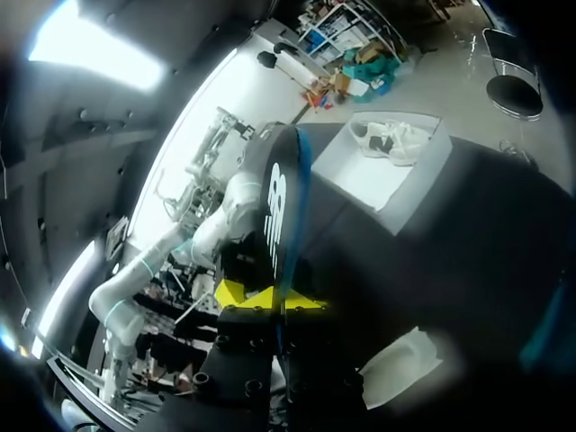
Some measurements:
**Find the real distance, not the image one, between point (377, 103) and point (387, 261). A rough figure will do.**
roughly 267 centimeters

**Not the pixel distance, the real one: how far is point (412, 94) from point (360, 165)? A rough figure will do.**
About 207 centimeters.

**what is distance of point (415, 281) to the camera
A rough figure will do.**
Maybe 29 centimeters.

